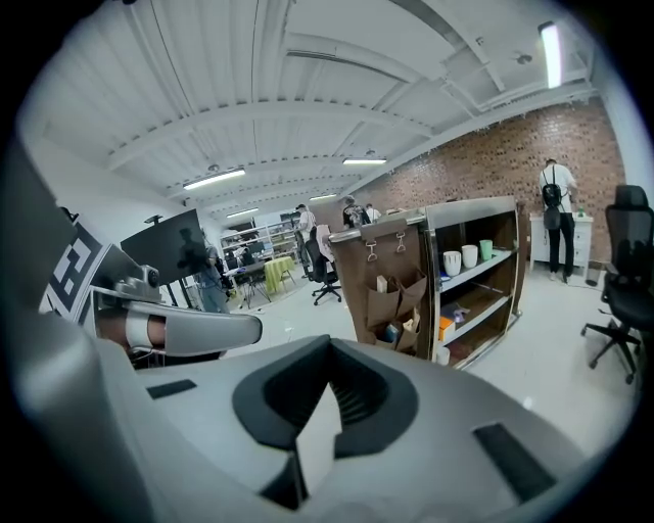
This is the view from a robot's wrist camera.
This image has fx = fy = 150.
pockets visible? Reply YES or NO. YES.
